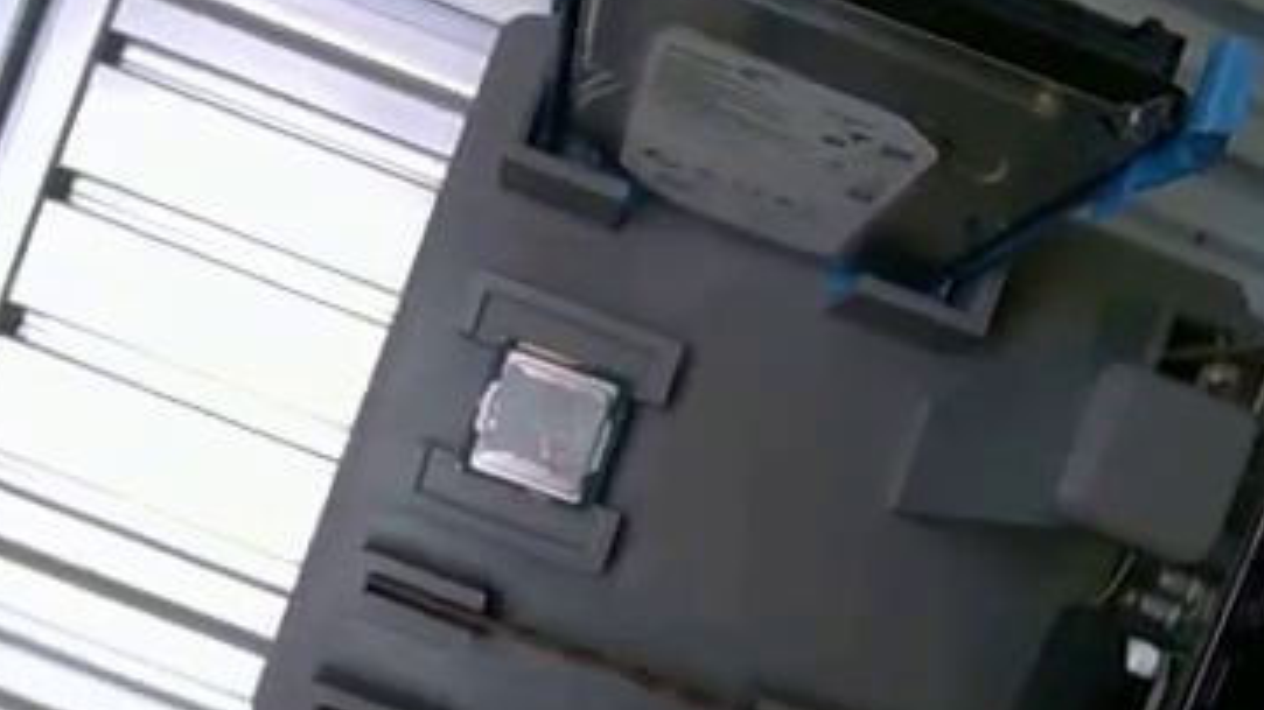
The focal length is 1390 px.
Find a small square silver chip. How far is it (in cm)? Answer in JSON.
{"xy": [547, 424], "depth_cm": 35.8}
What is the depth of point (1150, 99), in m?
0.221
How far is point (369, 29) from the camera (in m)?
0.373
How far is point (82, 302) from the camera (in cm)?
37.4
